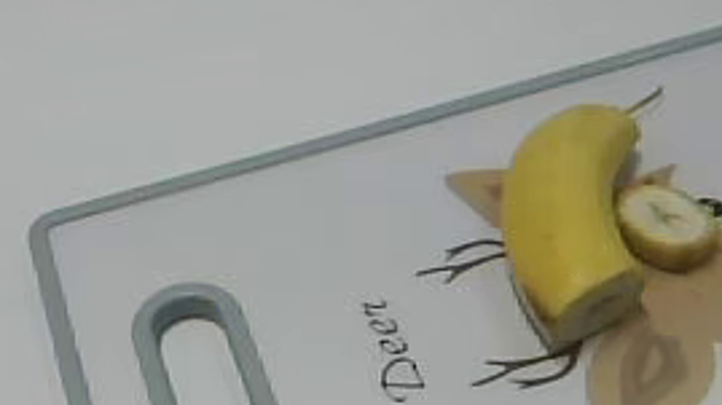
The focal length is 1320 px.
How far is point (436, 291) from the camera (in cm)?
45.0
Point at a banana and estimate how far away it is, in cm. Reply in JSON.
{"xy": [575, 272], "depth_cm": 41.1}
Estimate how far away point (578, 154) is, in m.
0.444
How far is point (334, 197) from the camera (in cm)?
48.4
